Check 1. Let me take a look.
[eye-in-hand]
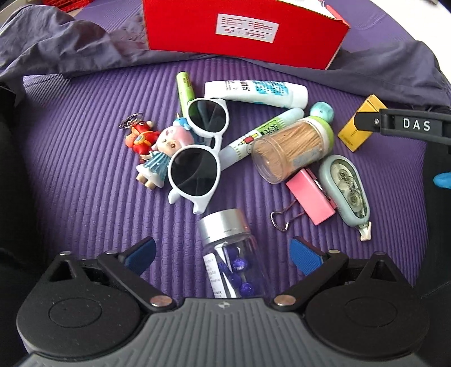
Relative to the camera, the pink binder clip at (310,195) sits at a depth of 186 millimetres.
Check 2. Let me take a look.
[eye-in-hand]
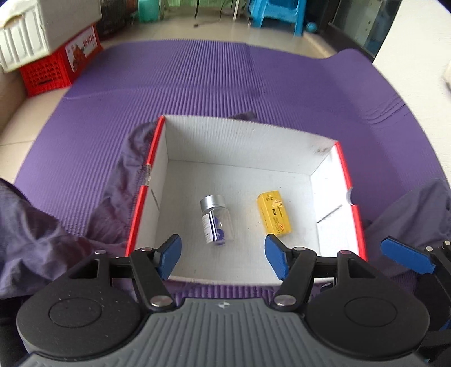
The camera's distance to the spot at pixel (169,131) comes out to 311 millimetres.
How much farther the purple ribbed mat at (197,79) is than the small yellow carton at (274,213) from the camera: 249 millimetres.
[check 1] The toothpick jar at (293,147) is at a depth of 178 millimetres.
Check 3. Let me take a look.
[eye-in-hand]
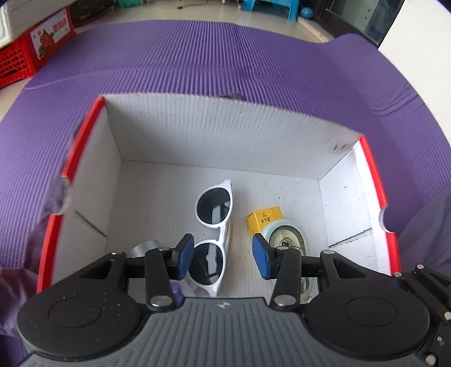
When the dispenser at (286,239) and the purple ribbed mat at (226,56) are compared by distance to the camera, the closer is the dispenser.
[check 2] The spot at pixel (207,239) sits 299 millimetres from the camera.
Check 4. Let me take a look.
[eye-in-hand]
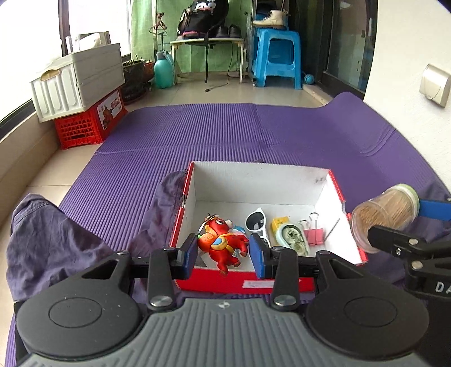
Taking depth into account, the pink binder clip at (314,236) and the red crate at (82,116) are 887 millimetres apart.
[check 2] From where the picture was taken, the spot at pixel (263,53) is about 741 millimetres away.
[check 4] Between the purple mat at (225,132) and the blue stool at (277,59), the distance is 987 millimetres.
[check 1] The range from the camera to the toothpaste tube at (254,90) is 219 millimetres.
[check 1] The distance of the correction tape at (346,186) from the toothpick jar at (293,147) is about 82 millimetres.
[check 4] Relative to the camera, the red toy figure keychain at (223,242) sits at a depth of 143 millimetres.
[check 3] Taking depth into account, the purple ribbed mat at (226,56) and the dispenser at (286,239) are 485 millimetres apart.
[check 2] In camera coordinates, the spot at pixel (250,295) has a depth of 290 millimetres.
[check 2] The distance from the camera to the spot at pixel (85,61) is 598 millimetres.
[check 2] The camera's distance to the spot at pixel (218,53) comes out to 686 millimetres.
